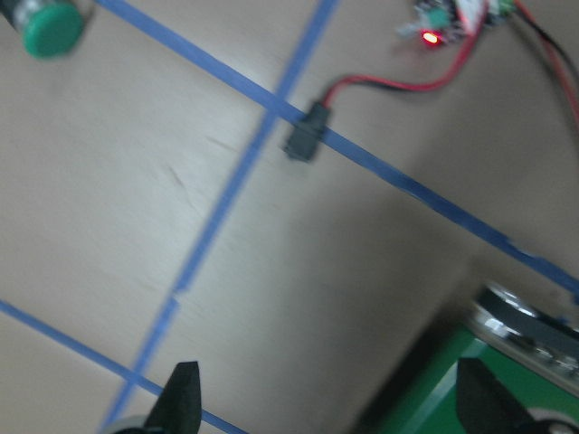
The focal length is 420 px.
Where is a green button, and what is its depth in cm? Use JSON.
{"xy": [52, 31], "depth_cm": 24.7}
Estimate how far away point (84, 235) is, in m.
0.30
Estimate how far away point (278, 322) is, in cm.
31.1
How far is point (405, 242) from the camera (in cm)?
28.6
